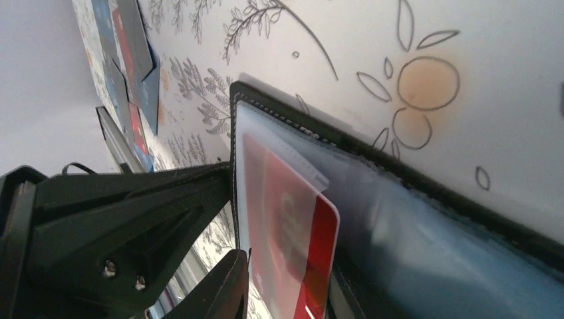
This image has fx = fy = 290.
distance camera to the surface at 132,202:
12 centimetres.
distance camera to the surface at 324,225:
8 centimetres.
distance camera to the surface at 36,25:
47 centimetres.
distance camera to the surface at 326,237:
8 centimetres.
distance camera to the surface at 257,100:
10 centimetres.
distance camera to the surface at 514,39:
5 centimetres.
